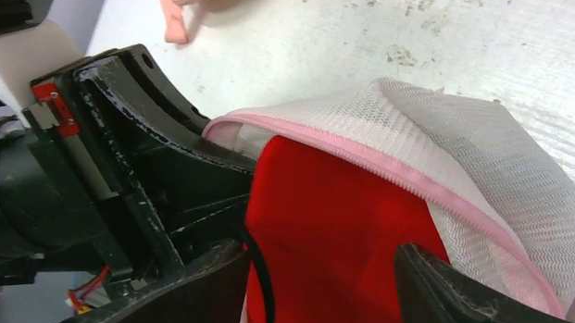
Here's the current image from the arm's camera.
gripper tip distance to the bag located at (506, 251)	6.4 cm
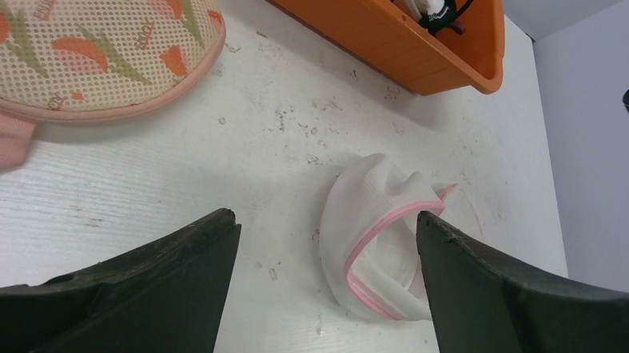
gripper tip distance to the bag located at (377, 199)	10.9 cm
